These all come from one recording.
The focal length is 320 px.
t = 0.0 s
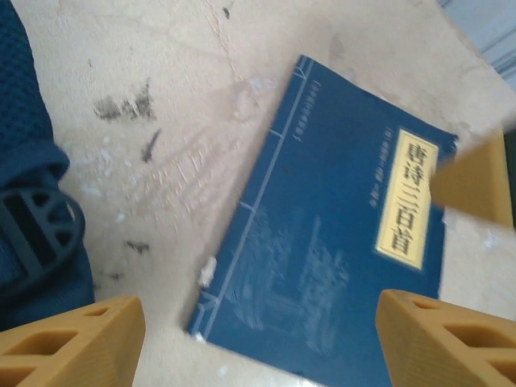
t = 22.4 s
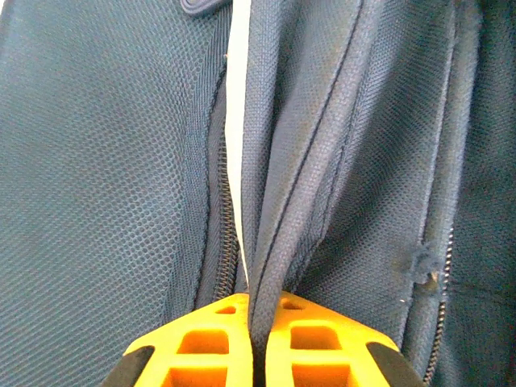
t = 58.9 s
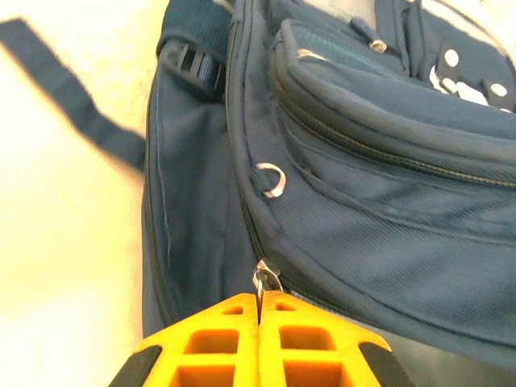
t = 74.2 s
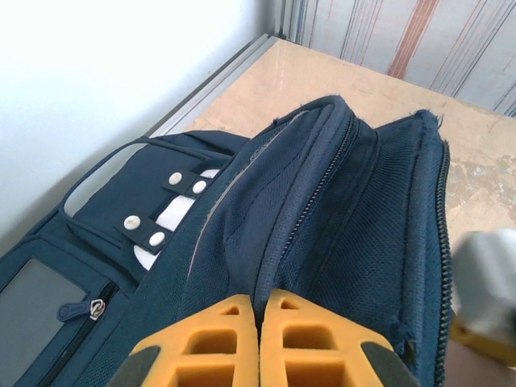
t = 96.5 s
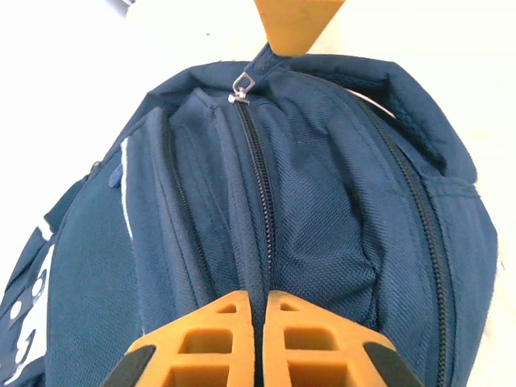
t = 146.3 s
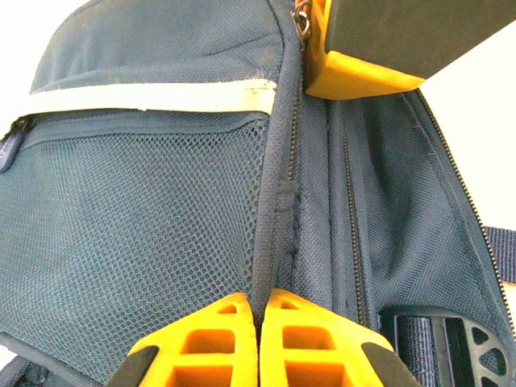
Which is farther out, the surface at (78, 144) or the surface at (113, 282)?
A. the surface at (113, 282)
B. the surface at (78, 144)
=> B
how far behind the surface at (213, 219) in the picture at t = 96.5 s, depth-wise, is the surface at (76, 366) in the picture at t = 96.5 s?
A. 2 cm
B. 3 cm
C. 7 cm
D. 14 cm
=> B
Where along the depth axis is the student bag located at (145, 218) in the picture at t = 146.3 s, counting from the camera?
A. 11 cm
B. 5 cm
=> A
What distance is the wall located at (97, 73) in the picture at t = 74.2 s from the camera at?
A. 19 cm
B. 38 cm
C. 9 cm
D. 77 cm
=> B
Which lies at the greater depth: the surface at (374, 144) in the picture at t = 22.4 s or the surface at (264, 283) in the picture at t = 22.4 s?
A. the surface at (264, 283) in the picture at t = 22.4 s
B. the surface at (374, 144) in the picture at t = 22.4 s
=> B
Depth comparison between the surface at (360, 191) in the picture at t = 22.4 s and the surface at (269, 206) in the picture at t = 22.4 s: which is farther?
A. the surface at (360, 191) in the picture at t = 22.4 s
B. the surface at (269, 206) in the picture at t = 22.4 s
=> A
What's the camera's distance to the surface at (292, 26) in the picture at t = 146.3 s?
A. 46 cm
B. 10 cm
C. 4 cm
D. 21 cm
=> B
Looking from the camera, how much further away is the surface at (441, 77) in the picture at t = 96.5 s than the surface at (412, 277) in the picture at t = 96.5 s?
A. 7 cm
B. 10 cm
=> B
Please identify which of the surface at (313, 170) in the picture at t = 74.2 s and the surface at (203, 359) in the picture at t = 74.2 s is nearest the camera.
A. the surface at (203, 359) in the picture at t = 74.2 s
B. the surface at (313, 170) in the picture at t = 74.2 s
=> A
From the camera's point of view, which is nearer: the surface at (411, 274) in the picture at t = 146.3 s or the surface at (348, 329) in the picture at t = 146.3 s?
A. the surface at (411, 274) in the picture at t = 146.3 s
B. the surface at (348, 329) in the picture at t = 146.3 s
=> B
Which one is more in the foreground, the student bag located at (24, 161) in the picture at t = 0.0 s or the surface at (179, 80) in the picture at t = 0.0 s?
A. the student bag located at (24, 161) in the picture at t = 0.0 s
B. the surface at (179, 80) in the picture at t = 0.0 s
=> A
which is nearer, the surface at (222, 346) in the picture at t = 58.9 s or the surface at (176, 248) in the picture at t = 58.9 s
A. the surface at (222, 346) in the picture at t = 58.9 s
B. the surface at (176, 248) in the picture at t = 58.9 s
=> A
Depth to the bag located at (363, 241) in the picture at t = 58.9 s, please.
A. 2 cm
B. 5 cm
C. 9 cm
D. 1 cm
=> C
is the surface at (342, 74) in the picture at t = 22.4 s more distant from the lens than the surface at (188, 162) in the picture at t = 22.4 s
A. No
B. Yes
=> A
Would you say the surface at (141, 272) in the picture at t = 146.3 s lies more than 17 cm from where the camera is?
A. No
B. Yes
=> A
